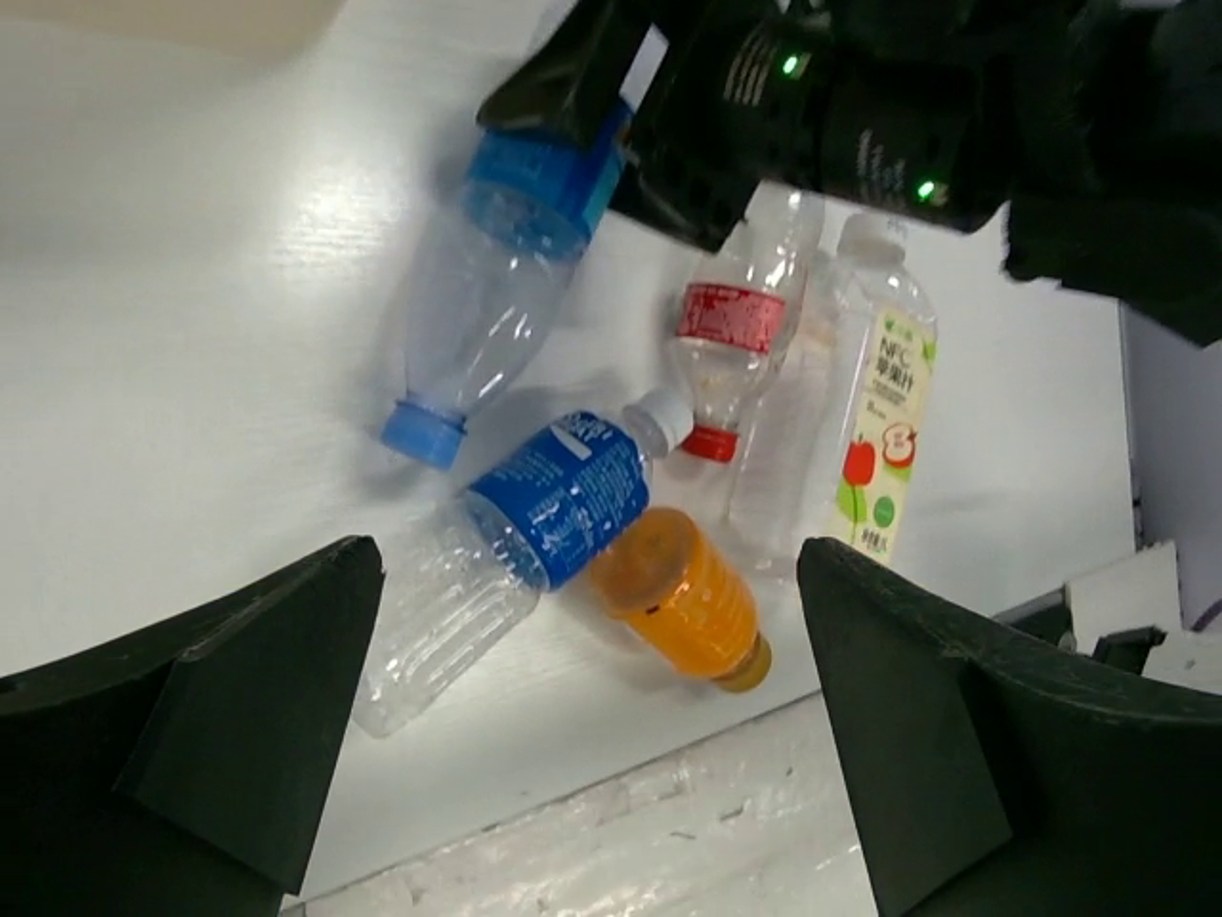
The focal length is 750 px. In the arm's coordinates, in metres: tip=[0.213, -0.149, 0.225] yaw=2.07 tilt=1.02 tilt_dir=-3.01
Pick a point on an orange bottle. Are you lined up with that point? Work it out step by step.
Orange bottle: pixel (663, 581)
Spot straight below the gripper: (361, 518)
Error right in the picture ≈ 0.123 m
Error up in the picture ≈ -0.029 m
Picture right, in the arm's axes = (cos(yaw), sin(yaw)) = (cos(2.07), sin(2.07)) = (-0.479, 0.878)
Picture up, in the arm's axes = (-sin(yaw), cos(yaw)) = (-0.878, -0.479)
Move = error right × picture right + error up × picture up = 0.123 × (-0.479, 0.878) + (-0.029) × (-0.878, -0.479) = (-0.033, 0.122) m
New position = tip + move = (0.213, -0.149) + (-0.033, 0.122) = (0.180, -0.027) m
Distance to move = √((-0.033)² + 0.122²) = 0.126 m
Lined up (within 0.02 m)? 0.126 ≥ 0.02, so no
